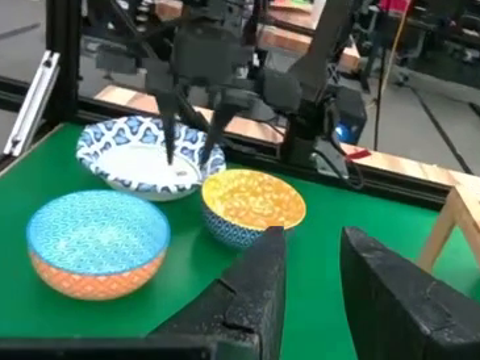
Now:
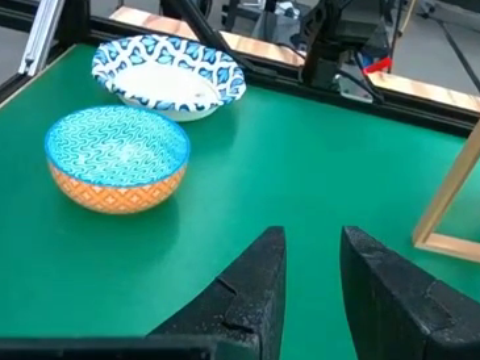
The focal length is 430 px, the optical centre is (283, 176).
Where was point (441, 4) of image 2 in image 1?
[414, 73]
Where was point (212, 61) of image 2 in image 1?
[194, 140]
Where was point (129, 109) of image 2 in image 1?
[112, 193]
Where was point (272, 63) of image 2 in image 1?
[252, 141]
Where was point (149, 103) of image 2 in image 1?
[131, 185]
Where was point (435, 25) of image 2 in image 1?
[410, 93]
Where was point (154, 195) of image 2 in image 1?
[133, 281]
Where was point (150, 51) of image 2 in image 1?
[134, 132]
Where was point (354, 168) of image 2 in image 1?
[331, 245]
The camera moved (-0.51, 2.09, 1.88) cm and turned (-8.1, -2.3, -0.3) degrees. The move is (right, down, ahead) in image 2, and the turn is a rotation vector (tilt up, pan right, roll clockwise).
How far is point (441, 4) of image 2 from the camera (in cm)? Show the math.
In image 1: (414, 73)
Lens distortion: small
Without the rotation = (414, 73) rotated by (8.1, 2.3, 0.3) degrees = (440, 5)
Disparity in x = 440 - 441 = -1 px, too small to triangulate
Depth by eye: about 492.6 cm
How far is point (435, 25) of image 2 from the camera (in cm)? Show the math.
In image 1: (410, 93)
Lens distortion: small
Without the rotation = (410, 93) rotated by (8.1, 2.3, 0.3) degrees = (435, 27)
Disparity in y = 27 - 25 = 2 px, too small to triangulate
Depth by eye: about 457.2 cm
